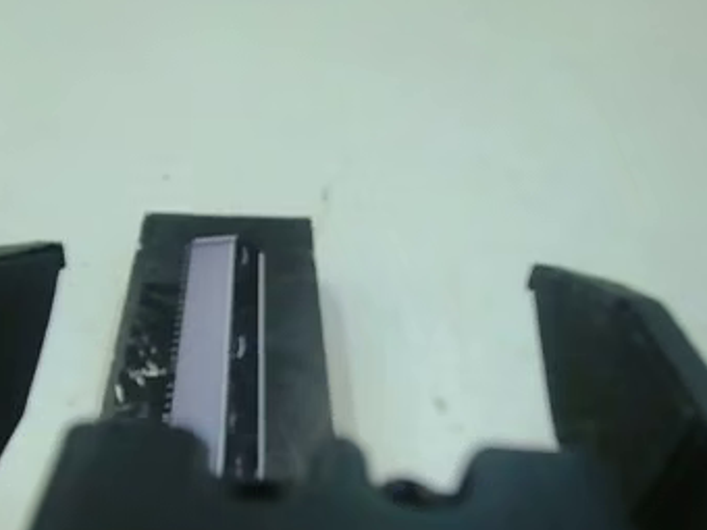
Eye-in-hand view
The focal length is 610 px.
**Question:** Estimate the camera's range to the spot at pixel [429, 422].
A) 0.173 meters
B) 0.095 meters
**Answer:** A

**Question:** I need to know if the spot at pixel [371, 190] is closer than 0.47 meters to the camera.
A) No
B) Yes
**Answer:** B

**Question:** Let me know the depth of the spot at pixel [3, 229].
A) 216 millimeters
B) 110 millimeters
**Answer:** A

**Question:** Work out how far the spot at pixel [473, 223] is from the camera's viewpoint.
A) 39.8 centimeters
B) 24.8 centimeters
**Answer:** B

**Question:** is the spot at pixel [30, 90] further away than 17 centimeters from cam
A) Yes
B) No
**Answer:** A

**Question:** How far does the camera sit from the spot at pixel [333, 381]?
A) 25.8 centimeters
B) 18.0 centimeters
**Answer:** B

